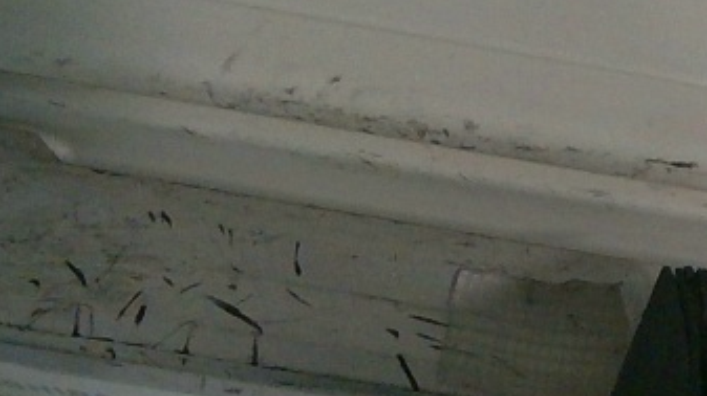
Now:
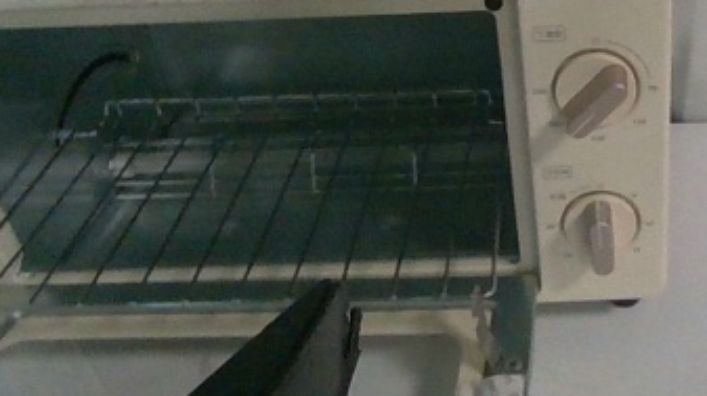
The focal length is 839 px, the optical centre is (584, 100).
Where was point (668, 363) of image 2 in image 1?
out of view
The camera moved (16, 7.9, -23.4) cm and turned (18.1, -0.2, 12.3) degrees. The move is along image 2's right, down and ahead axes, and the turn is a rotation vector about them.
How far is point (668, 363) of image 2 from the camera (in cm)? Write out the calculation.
Match in image 1: out of view, so can't triangulate
Depth: about 42.4 cm
